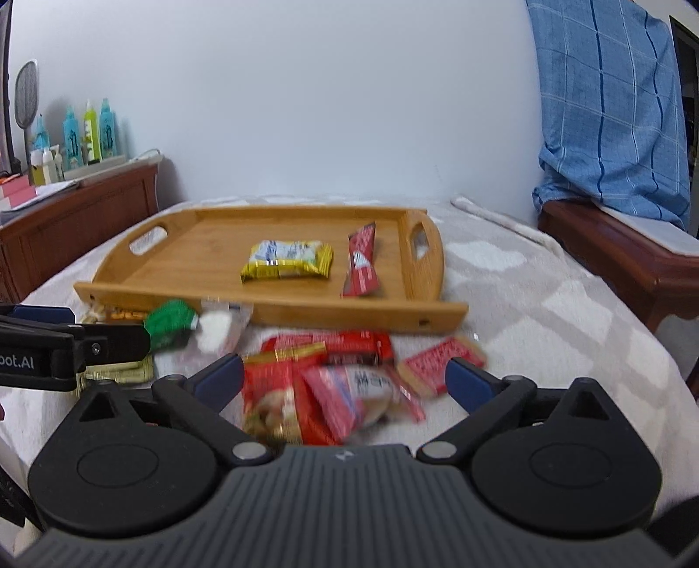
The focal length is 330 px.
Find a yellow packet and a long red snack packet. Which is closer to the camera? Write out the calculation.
Yellow packet: pixel (273, 259), depth: about 30.1 cm
Long red snack packet: pixel (362, 281), depth: about 26.1 cm
Comparison: 26.1 < 30.1
Closer: long red snack packet
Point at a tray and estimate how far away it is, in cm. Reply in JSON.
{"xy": [197, 263], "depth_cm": 33.8}
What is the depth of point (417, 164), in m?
0.695
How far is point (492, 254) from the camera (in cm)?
38.0
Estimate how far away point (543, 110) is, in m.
0.539
